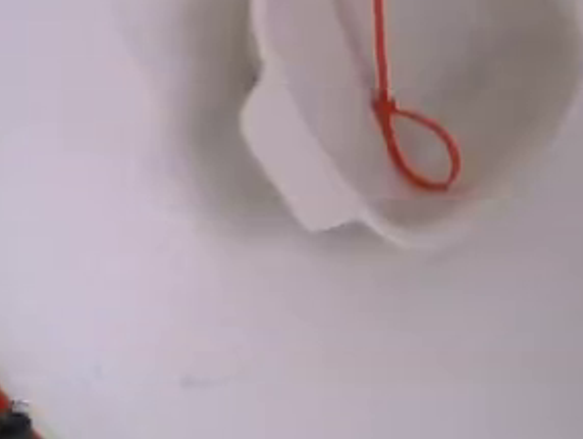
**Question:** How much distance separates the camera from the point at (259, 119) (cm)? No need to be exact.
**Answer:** The depth is 29 cm.

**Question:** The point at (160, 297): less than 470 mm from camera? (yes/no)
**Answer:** yes

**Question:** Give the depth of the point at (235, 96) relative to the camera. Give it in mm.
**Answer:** The point at (235, 96) sits about 329 mm away.

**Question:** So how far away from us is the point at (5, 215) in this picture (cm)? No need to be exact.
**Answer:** Roughly 28 cm.

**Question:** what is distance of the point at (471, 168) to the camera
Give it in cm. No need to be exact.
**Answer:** Its depth is about 38 cm.

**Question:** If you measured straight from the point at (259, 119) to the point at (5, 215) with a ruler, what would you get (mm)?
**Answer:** They're about 89 mm apart.

